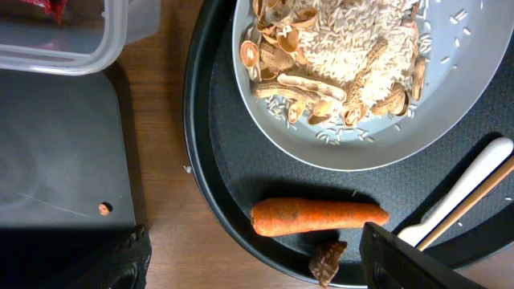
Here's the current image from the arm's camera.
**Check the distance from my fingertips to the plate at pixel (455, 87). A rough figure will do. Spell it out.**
twenty centimetres

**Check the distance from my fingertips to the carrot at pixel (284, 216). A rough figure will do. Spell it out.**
twelve centimetres

